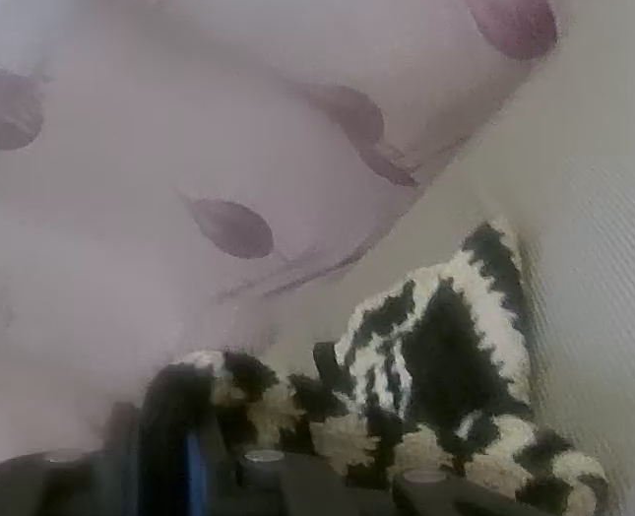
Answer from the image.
| the point at [323, 214] depth estimate (centimetres) | 64.5 |
| the point at [167, 165] observed depth (centimetres) | 62.7 |
| depth of the point at [1, 156] (centimetres) | 62.0 |
| measured depth of the point at [245, 155] (centimetres) | 62.0 |
| distance camera to the point at [28, 168] (centimetres) | 62.6 |
| camera depth of the point at [312, 181] (centimetres) | 63.0 |
